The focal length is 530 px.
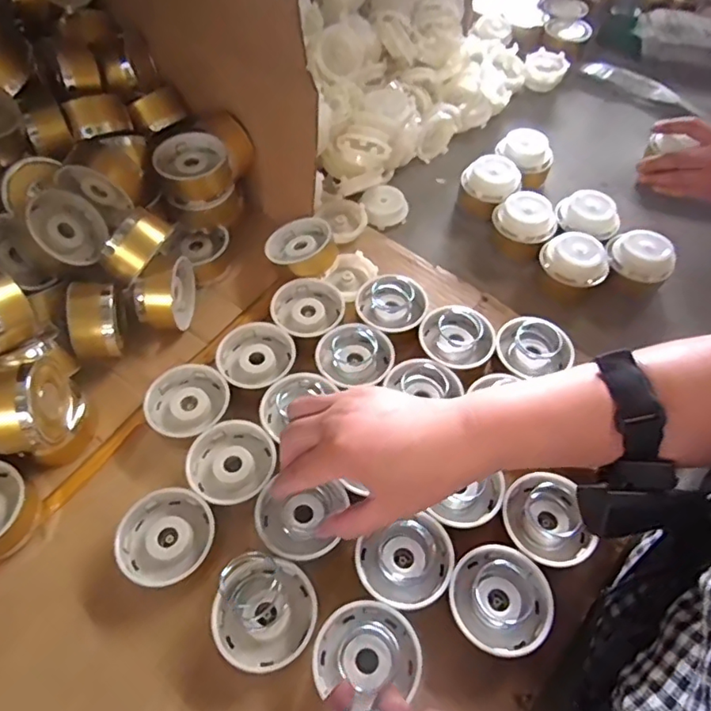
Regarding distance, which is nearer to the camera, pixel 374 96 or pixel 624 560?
pixel 624 560

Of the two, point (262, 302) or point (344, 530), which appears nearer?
point (344, 530)

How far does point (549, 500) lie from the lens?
0.399 m

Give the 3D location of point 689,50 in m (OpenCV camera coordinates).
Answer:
(0.413, -0.378, 0.663)

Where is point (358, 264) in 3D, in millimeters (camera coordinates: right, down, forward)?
(3, -92, 540)

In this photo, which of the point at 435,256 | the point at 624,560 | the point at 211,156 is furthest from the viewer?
the point at 435,256

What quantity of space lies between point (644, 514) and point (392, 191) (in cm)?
41.1

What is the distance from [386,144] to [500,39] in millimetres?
303

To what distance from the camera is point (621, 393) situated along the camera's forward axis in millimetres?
321

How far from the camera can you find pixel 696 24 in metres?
0.662

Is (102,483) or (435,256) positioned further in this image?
(435,256)

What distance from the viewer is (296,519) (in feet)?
1.268

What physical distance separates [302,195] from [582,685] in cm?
45.2

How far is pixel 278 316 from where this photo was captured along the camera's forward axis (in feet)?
1.621

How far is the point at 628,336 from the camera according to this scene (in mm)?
519

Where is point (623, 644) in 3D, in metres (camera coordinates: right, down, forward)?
(0.168, 0.181, 0.336)

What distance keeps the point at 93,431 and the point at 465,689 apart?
340mm

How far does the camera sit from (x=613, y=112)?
0.677 m

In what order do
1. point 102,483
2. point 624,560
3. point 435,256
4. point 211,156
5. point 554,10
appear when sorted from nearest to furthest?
point 624,560 → point 102,483 → point 211,156 → point 435,256 → point 554,10

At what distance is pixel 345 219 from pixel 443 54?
250 mm

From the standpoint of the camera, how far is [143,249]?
17.91 inches

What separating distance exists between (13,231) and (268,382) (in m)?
0.249

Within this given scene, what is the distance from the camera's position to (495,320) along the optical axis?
0.517 m
